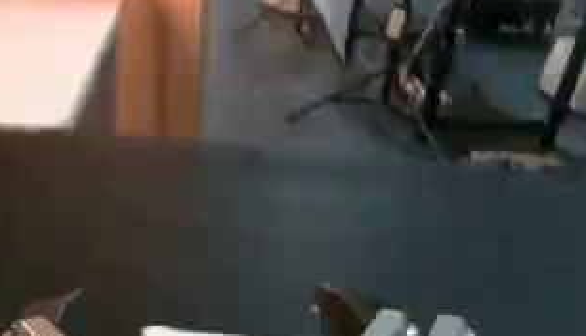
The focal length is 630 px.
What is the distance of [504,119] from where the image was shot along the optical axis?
9.049 feet

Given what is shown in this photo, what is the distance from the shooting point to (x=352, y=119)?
8.890 feet

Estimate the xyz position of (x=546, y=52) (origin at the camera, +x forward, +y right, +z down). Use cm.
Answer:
(391.8, 142.1, -66.5)

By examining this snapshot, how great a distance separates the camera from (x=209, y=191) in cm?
48.7

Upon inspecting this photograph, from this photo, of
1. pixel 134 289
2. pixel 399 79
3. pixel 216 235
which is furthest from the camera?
pixel 399 79

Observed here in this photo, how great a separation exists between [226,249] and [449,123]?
2265 mm

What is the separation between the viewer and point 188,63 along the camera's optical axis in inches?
38.77

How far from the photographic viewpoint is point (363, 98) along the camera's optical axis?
2.824 m

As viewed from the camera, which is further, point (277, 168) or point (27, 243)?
point (277, 168)

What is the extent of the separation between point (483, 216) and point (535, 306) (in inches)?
3.90

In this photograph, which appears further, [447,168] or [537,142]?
[537,142]

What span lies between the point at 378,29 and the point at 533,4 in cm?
110.7

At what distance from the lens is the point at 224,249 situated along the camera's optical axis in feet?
1.410

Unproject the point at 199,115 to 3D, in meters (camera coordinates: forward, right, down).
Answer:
(1.013, -0.153, -0.085)

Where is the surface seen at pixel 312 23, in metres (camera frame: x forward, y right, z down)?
(3.681, 0.097, -0.827)

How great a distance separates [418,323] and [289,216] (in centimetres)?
12.3

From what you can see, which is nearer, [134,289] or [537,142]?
[134,289]

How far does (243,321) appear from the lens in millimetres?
373

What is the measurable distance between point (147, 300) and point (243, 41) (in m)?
3.177

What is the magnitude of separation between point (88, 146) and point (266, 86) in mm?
2445

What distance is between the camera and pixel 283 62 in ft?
10.636

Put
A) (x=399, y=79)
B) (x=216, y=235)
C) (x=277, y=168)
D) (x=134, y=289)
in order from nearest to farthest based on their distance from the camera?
(x=134, y=289) < (x=216, y=235) < (x=277, y=168) < (x=399, y=79)

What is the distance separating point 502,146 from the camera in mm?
2618
